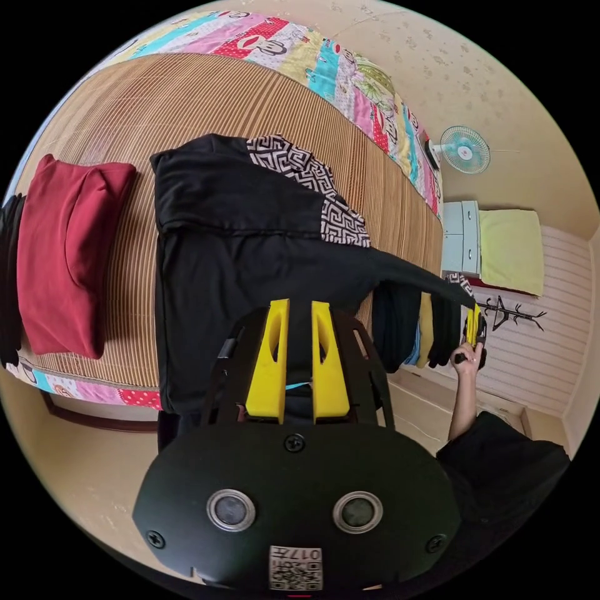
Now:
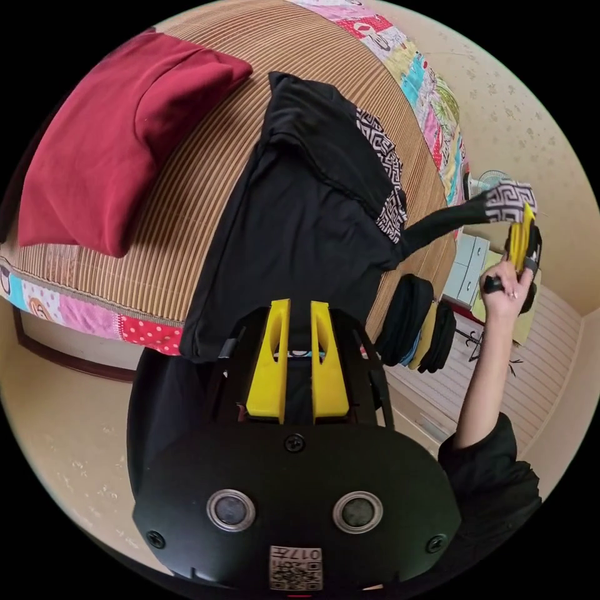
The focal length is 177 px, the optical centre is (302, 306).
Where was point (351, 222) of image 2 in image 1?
[282, 257]
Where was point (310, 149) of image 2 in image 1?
[202, 216]
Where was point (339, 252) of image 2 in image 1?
[277, 291]
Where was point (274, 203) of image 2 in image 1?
[190, 278]
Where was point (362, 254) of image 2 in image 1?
[308, 282]
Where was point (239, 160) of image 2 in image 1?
[152, 255]
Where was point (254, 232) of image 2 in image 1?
[184, 309]
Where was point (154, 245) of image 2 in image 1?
[121, 339]
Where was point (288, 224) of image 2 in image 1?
[211, 290]
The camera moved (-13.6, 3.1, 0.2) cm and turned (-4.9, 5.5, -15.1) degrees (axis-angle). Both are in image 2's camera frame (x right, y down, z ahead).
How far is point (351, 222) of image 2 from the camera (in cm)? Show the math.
Match in image 1: (282, 257)
Lens distortion: too large to triangulate
Estimated depth ≈ 30.4 cm
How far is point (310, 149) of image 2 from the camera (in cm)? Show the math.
Match in image 1: (202, 216)
Lens distortion: too large to triangulate
Estimated depth ≈ 18.8 cm
